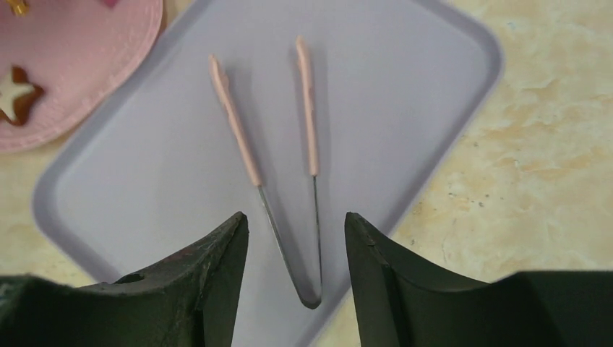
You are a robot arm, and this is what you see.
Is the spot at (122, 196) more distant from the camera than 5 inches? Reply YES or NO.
YES

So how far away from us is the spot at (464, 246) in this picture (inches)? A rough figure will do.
Depth: 8 inches.

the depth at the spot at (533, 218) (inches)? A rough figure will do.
Roughly 8 inches from the viewpoint.

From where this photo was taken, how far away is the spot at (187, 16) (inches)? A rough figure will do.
That's 10 inches.

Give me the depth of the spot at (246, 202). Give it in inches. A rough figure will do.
I'd say 9 inches.

